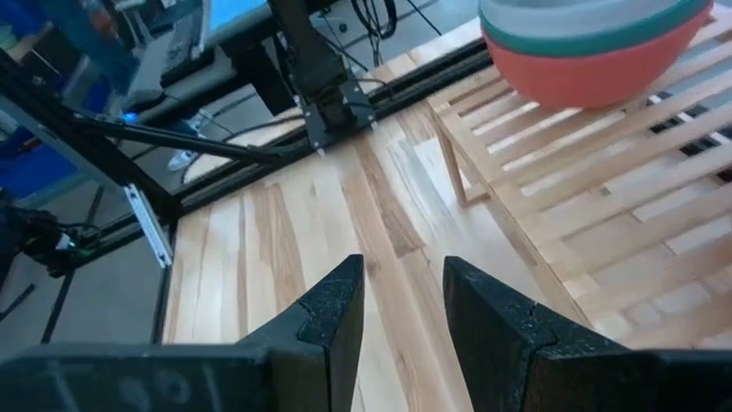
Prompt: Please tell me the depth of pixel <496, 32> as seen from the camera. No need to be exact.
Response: 254 mm

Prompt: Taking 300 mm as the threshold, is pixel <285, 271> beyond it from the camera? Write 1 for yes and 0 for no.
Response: 1

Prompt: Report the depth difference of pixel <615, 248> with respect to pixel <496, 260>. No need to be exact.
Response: -207 mm

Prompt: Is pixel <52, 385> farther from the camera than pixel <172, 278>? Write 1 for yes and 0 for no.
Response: 0

